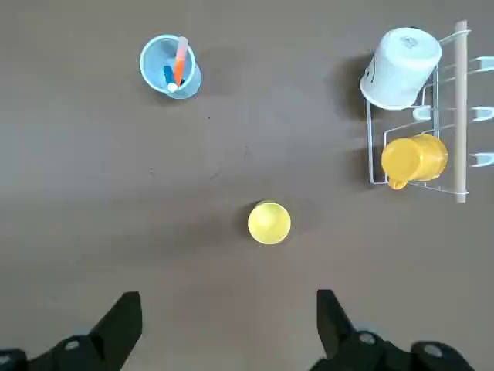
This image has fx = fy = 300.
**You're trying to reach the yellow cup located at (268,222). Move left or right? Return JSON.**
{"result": "right"}

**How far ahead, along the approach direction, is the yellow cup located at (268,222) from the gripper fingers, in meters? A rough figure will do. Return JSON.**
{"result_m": 0.38}

